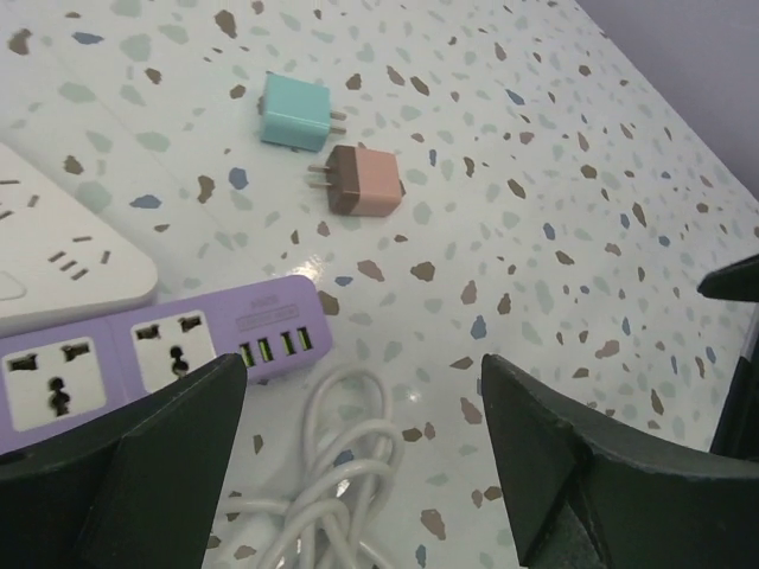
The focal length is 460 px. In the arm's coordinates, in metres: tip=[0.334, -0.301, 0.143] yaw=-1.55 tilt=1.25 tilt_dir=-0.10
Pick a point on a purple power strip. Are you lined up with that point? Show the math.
Purple power strip: at (269, 323)
Where the gripper would land if lowered vertically: (289, 411)
Offset right in the picture ≈ -0.019 m
Offset up in the picture ≈ 0.041 m
Picture right, in the arm's axes = (cos(yaw), sin(yaw)) = (cos(-1.55), sin(-1.55)) = (0.021, -1.000)
Picture up, in the arm's axes = (-sin(yaw), cos(yaw)) = (1.000, 0.021)
Move = offset right × picture right + offset up × picture up = -0.019 × (0.021, -1.000) + 0.041 × (1.000, 0.021) = (0.041, 0.020) m
New position = tip + move = (0.334, -0.301) + (0.041, 0.020) = (0.375, -0.281) m
Length of the move = √(0.041² + 0.020²) = 0.046 m
Lined up (within 0.02 m)? 0.046 ≥ 0.02, so no
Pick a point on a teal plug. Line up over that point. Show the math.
Teal plug: at (297, 113)
Where the gripper would land if lowered vertically: (289, 411)
Offset right in the picture ≈ -0.014 m
Offset up in the picture ≈ 0.183 m
Picture right, in the arm's axes = (cos(yaw), sin(yaw)) = (cos(-1.55), sin(-1.55)) = (0.021, -1.000)
Picture up, in the arm's axes = (-sin(yaw), cos(yaw)) = (1.000, 0.021)
Move = offset right × picture right + offset up × picture up = -0.014 × (0.021, -1.000) + 0.183 × (1.000, 0.021) = (0.183, 0.018) m
New position = tip + move = (0.334, -0.301) + (0.183, 0.018) = (0.517, -0.283) m
Length of the move = √(0.183² + 0.018²) = 0.184 m
Lined up before the move (within 0.02 m)? 0.184 ≥ 0.02, so no
